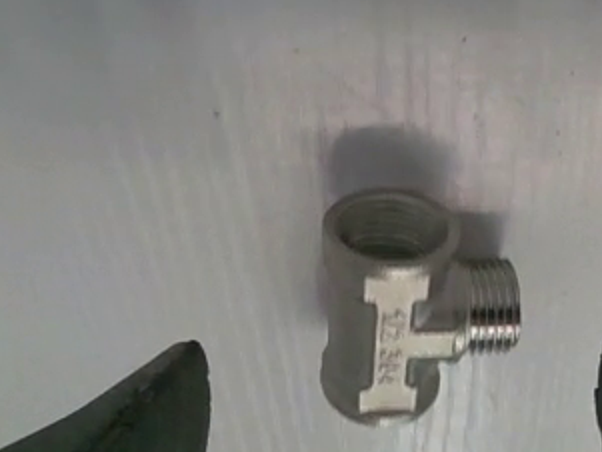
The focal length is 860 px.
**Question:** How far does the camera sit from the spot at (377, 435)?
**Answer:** About 8.6 inches

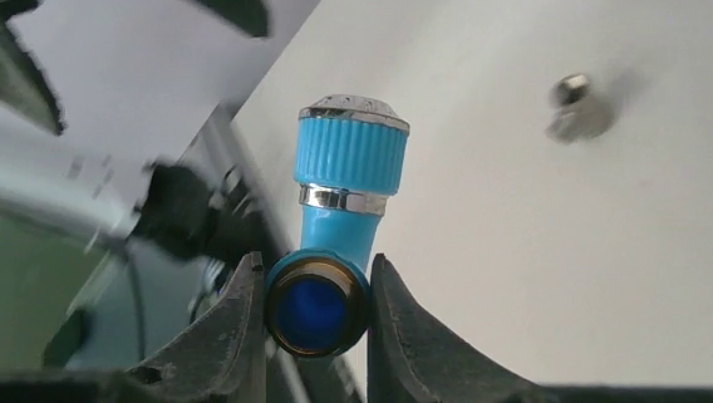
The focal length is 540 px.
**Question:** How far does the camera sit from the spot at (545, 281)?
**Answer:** About 14.6 inches

